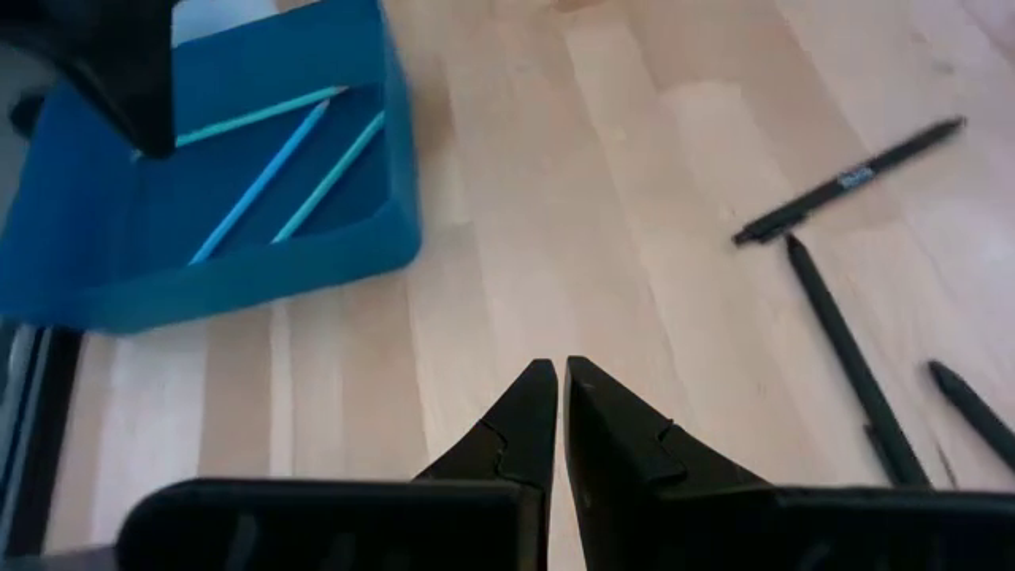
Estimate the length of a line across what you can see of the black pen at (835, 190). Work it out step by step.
True size ≈ 14.5 cm
Edges: (737, 244), (964, 121)
Size in the image = √((964 - 737)² + (244 - 121)²) = 258 px
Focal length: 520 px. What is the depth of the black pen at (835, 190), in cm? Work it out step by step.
Depth = focal length × true size / size in the image = 520 × 14.5 / 258 = 29.2 cm
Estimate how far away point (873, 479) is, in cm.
23.1
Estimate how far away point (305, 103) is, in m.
0.399
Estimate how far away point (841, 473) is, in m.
0.235
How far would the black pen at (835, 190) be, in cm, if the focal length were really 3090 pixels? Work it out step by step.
Depth = focal length × true size / size in the image = 3090 × 14.5 / 258 = 173.7 cm
